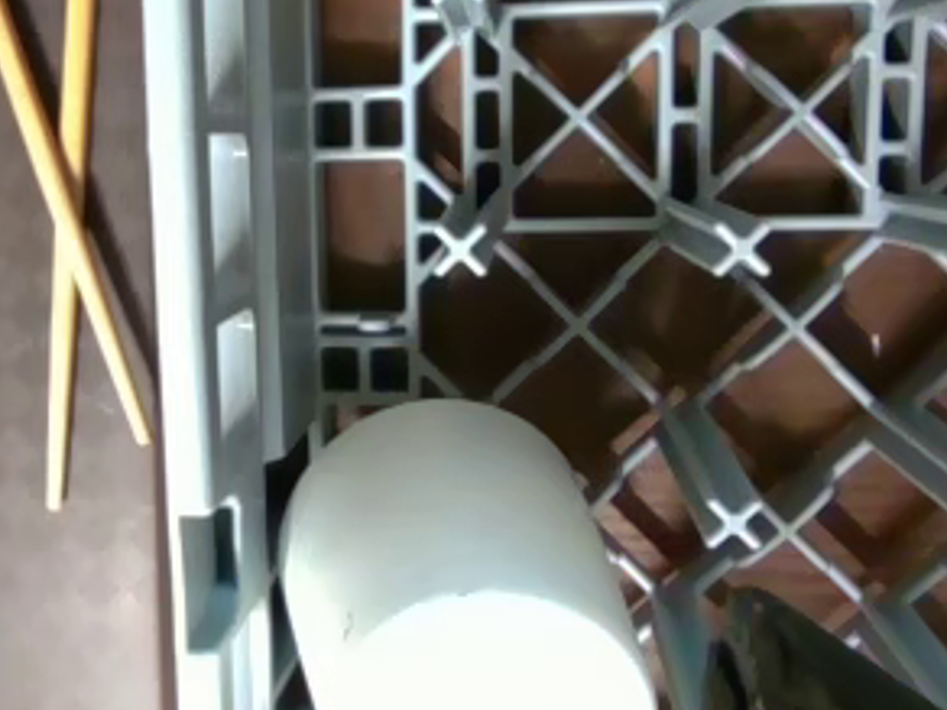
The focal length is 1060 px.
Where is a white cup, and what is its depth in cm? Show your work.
Pixel: (455, 607)
Opposite edges: (313, 692), (617, 590)
Apparent span = sqrt((617 - 313)^2 + (692 - 590)^2) = 321 px
Physical span ≈ 5.9 cm
Depth = focal length * physical span / apparent span = 1060 * 5.9 / 321 = 19.5 cm
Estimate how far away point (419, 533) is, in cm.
19.9
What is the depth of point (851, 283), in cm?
27.4
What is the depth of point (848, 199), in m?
0.266
